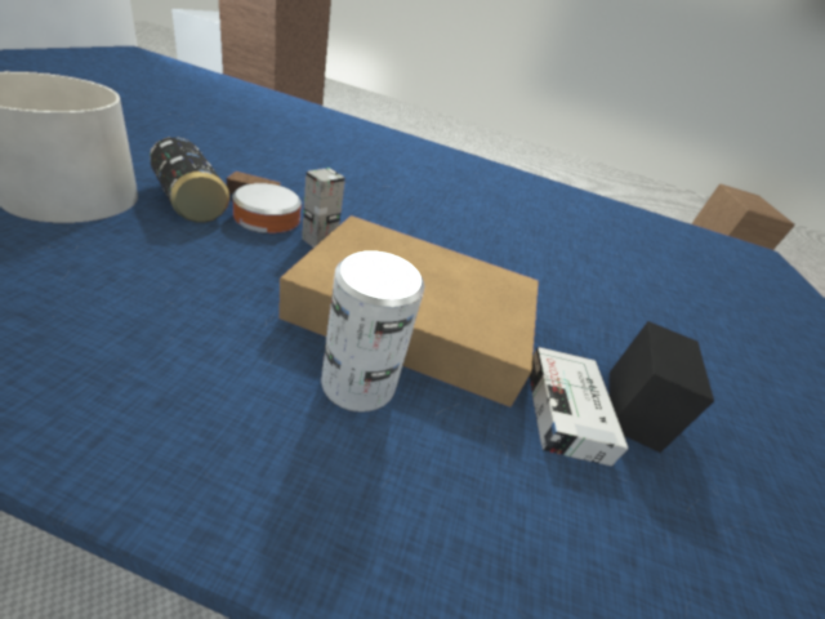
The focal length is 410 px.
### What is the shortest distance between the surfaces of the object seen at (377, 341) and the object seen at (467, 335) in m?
0.008

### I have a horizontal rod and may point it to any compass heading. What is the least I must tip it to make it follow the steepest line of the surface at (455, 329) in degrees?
0

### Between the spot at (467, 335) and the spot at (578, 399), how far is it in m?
0.117

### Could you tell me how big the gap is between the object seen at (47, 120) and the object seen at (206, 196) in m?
0.022

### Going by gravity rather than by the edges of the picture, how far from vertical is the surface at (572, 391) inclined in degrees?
90

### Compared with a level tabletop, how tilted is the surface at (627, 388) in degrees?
90

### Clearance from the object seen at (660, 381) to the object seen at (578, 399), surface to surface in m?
0.009

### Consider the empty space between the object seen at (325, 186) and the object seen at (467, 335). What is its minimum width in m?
0.019

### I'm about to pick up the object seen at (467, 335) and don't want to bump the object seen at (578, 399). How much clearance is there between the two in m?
0.012

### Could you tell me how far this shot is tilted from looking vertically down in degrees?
53

